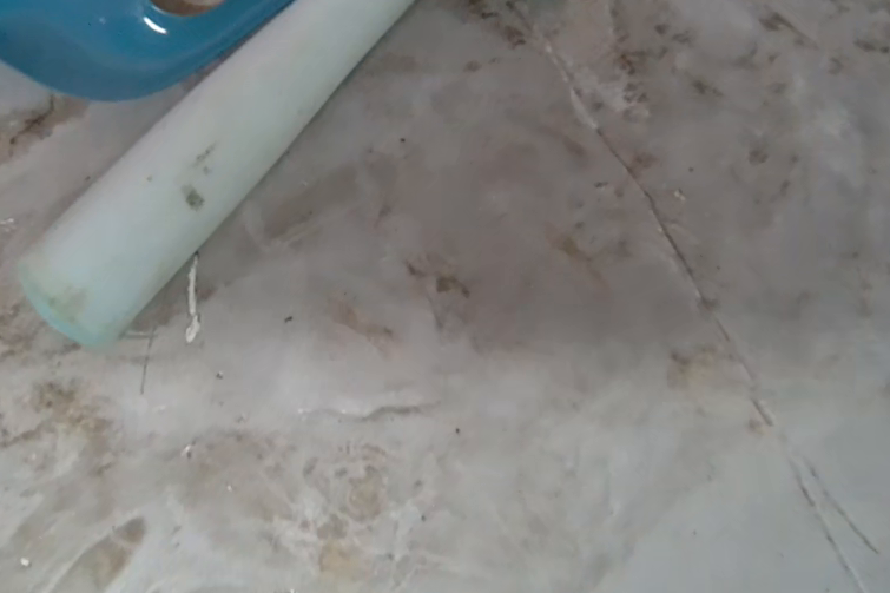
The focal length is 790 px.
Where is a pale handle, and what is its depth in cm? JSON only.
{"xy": [132, 231], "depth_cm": 16.1}
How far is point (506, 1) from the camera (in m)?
0.195
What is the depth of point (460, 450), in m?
0.188
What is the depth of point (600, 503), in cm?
19.1
